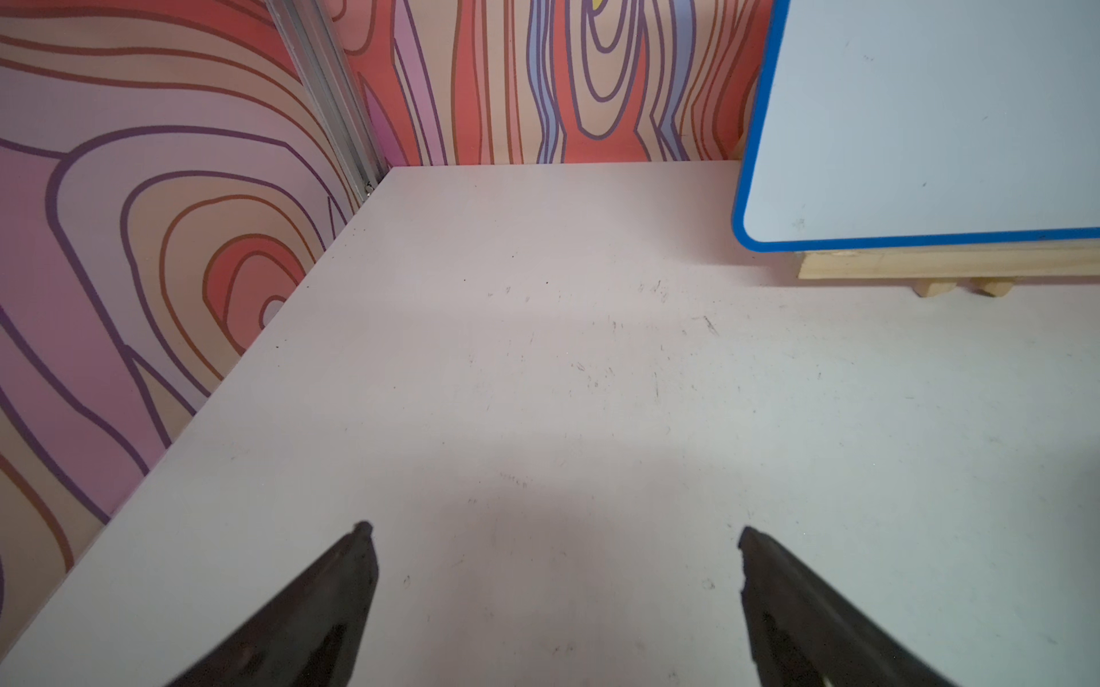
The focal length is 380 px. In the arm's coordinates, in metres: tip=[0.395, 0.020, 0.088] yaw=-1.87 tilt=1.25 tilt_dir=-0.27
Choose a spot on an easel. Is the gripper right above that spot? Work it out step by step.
Easel: at (991, 263)
Where the gripper would land: (567, 623)
Gap right in the picture: about 0.228 m
Gap up in the picture: about 0.134 m
Picture right, in the arm's axes = (cos(yaw), sin(yaw)) = (cos(-1.87), sin(-1.87)) = (-0.295, -0.956)
Picture up, in the arm's axes = (-sin(yaw), cos(yaw)) = (0.956, -0.295)
Move = gap right * picture right + gap up * picture up = 0.228 * (-0.295, -0.956) + 0.134 * (0.956, -0.295) = (0.061, -0.257) m
Goal = tip + move = (0.395, 0.020) + (0.061, -0.257) = (0.456, -0.237) m
Length of the move = sqrt(0.061^2 + (-0.257)^2) = 0.264 m
Lined up (within 0.02 m)? 0.264 >= 0.02, so no
